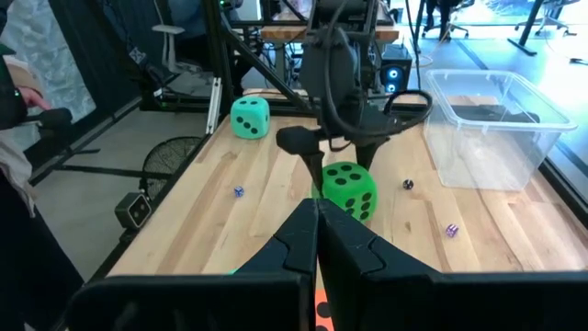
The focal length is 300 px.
The camera sees the spot at (x=80, y=148) at a depth of 2.30 meters.
The vector from the spot at (x=80, y=148) to the spot at (x=173, y=271) has a length of 2.40 meters.
Of the spot at (x=131, y=119) and the spot at (x=544, y=258), nearest the camera position is the spot at (x=544, y=258).
